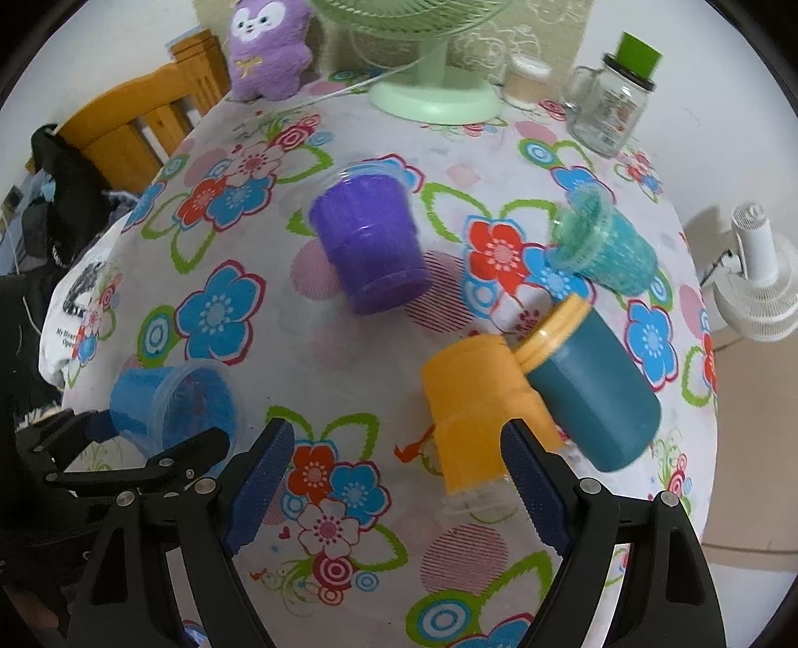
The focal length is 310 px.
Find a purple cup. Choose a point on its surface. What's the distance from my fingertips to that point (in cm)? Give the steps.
Where the fingertips would meet: pixel (399, 425), depth ≈ 12.9 cm
Purple cup: pixel (364, 226), depth ≈ 16.5 cm
Forward = object depth - fingertip depth = 16.5 - 12.9 = 3.6 cm
Right of the fingertips ≈ -1.9 cm
Down from the fingertips ≈ -10.2 cm
Straight-line distance = sqrt(forward^2 + right^2 + down^2) = sqrt(3.6^2 + (-1.9)^2 + (-10.2)^2) = 11.0 cm
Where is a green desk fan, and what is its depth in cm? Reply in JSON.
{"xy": [433, 93], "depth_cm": 28.0}
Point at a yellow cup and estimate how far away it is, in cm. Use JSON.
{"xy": [478, 388], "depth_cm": 14.3}
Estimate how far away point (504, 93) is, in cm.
30.9
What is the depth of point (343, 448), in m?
0.185
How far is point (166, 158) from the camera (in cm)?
49.6
